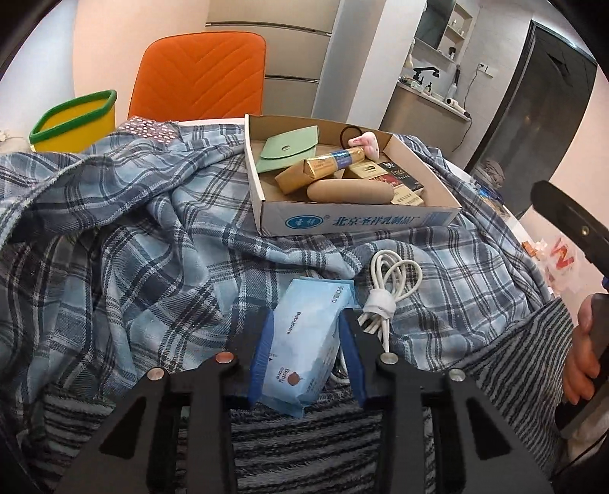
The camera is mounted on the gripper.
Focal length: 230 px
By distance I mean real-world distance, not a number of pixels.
How far would I have to move to get from the spot at <258, 132> to the spot at <478, 357> in a straight line? Reply in plain English. Estimated: 14.0 inches.
Need depth of the spot at <208, 220> from the camera. Reply in plain English. Roughly 6.5 inches from the viewpoint.
Note to self: check how much farther the spot at <258, 132> is from the camera than the spot at <475, 376>. Reply in plain English. Something like 5.9 inches.
how far away is the spot at <439, 128> from the camera in this shot
Reply in plain English. I'd say 50.1 inches.
